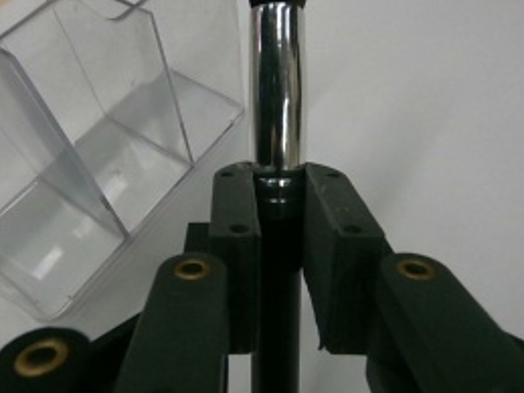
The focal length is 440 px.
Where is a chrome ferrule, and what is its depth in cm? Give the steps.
Position in the image: (278, 67)
Endpoints: (278, 3), (278, 173)
Apparent size = 173 - 3 = 170 px
Real size ≈ 3.3 cm
Distance from the camera = focal length · real size / apparent size = 440 · 3.3 / 170 = 8.5 cm
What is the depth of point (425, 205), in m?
0.174
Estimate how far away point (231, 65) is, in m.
0.178
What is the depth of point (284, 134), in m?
0.088
